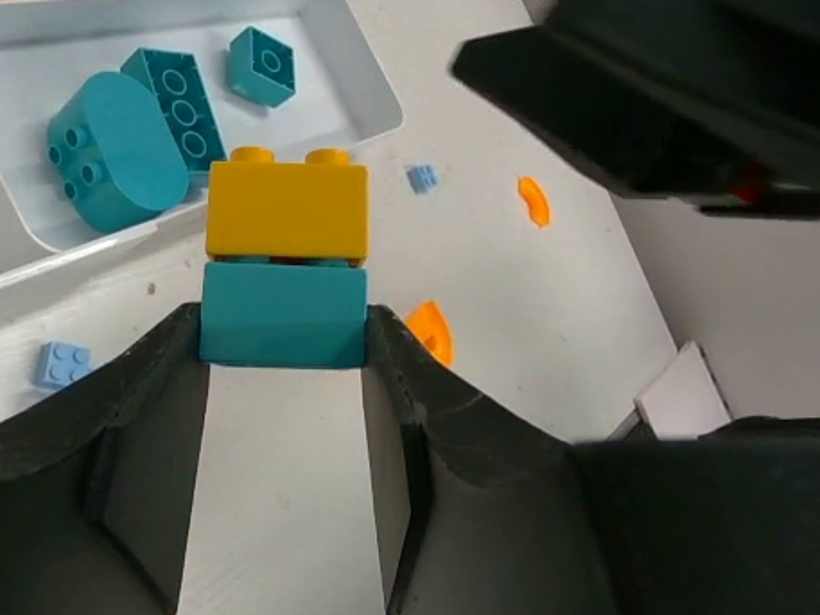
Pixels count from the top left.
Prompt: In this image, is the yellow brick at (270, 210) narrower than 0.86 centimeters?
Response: no

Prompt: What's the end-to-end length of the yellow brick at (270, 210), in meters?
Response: about 0.032 meters

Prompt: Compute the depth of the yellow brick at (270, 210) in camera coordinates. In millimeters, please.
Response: about 141 millimeters

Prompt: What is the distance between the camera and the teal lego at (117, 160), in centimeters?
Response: about 27.8 centimeters

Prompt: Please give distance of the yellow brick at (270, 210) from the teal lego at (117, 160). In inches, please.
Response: about 6.2 inches

